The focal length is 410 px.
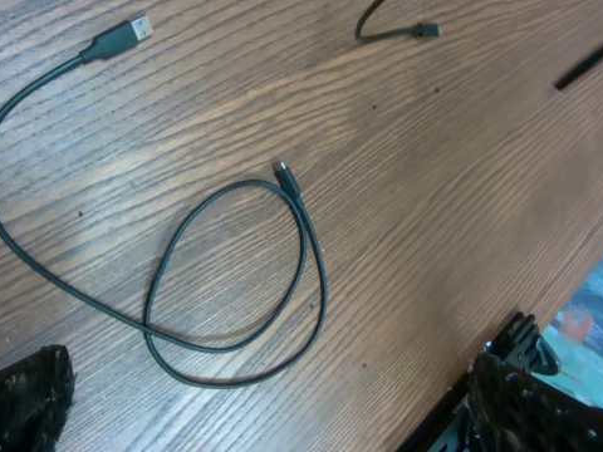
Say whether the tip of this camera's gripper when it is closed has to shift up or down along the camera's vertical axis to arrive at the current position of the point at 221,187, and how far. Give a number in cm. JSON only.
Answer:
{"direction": "up", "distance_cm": 6.2}

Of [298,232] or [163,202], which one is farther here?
[298,232]

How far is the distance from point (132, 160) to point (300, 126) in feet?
0.447

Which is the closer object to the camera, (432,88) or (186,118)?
(186,118)

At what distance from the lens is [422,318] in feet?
1.393

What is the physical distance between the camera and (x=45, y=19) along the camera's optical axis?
23.2 cm

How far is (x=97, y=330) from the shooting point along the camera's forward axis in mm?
254

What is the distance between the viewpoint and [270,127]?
318 mm

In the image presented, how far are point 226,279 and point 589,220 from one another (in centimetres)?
56.7

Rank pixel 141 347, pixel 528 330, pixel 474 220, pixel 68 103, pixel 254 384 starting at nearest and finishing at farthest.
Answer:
pixel 68 103 → pixel 141 347 → pixel 254 384 → pixel 474 220 → pixel 528 330

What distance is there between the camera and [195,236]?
0.288 m

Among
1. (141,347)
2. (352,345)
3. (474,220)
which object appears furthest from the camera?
(474,220)

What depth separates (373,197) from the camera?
0.380m

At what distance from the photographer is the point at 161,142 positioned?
272 mm

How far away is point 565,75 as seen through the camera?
1.826 ft

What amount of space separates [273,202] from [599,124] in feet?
1.825

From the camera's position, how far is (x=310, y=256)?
1.130ft

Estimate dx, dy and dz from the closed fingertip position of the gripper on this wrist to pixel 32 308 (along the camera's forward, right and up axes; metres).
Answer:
(0.139, -0.155, -0.016)

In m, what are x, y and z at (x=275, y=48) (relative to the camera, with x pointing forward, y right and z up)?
(0.317, -0.020, 0.139)

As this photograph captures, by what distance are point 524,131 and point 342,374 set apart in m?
0.369

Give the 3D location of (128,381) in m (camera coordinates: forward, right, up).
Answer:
(0.267, -0.116, -0.104)

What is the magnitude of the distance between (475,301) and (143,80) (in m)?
0.409

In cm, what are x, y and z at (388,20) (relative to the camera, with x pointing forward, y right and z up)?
(38.1, 8.0, 19.0)

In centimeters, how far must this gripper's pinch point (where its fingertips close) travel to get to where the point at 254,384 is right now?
24.5

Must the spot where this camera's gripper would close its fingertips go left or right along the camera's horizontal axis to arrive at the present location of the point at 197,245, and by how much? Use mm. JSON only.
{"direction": "left", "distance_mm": 68}

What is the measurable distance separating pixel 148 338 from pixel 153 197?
0.314 feet

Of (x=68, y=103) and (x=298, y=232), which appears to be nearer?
(x=68, y=103)
